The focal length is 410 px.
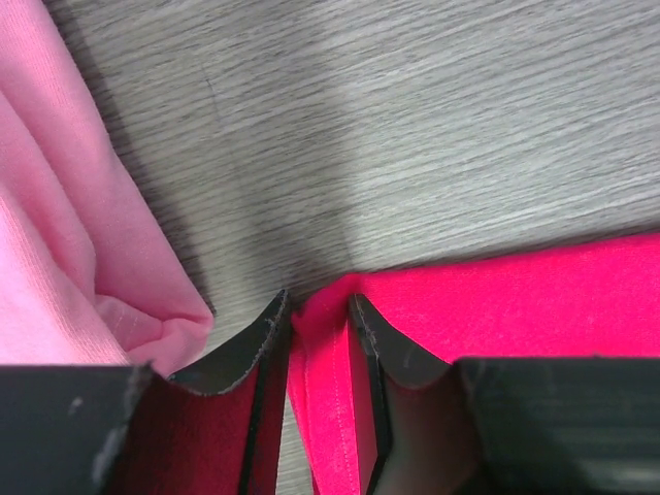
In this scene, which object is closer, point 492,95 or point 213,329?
point 492,95

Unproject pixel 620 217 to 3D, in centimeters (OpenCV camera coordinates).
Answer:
(10.6, -1.2, 14.7)

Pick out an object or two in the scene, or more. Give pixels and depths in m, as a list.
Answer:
- red cloth (516, 299): 0.148 m

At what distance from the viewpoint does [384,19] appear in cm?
11.8

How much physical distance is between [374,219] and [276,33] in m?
0.066

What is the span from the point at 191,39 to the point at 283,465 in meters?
0.176

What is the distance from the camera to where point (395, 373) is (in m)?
0.076

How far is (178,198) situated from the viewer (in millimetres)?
135

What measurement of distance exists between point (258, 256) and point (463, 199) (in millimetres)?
75

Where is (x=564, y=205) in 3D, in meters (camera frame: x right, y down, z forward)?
(0.084, -0.016, 0.144)

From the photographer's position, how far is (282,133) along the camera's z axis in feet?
0.423

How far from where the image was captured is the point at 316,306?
0.148m

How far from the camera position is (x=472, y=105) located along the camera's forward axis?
129 mm

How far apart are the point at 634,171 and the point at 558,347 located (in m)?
0.069

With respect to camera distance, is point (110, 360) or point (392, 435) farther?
point (110, 360)

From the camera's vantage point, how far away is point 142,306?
0.442ft

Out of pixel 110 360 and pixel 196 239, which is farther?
pixel 196 239

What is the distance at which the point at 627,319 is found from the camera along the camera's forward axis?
0.151 metres
